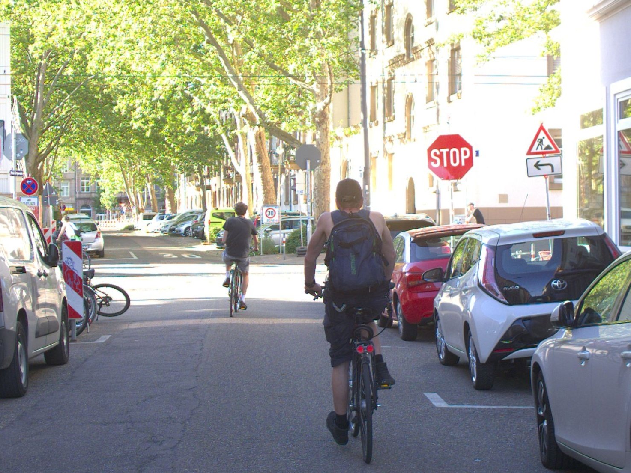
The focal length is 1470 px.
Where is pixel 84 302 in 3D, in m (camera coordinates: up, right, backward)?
(-0.84, -2.95, -18.63)

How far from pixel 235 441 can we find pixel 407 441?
47.1 inches

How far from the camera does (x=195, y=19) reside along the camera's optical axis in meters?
49.3

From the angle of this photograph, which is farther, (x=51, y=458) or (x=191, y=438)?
(x=191, y=438)

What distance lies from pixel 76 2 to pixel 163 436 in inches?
2160

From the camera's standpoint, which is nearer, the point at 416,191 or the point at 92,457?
the point at 92,457

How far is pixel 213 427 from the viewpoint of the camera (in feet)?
35.1

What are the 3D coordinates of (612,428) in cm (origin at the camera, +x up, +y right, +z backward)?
(-95, 148, -738)

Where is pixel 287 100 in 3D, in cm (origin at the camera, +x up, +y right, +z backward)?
(576, -120, -6263)

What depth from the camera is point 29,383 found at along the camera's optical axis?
12692mm

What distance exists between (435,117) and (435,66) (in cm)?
194

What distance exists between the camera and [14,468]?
9.01 m

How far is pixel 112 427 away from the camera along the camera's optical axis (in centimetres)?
1070

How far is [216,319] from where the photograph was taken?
73.8 ft

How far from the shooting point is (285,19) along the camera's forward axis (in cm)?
5257

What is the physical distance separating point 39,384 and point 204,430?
3.86m

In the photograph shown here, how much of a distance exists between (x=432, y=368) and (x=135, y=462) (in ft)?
22.1

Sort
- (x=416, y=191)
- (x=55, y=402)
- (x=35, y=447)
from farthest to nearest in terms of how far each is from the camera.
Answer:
(x=416, y=191) → (x=55, y=402) → (x=35, y=447)

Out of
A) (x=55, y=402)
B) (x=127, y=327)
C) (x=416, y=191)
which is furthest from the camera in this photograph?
(x=416, y=191)

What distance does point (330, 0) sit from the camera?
160 ft

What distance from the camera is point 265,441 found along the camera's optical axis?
1013cm

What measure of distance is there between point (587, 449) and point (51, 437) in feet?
13.5
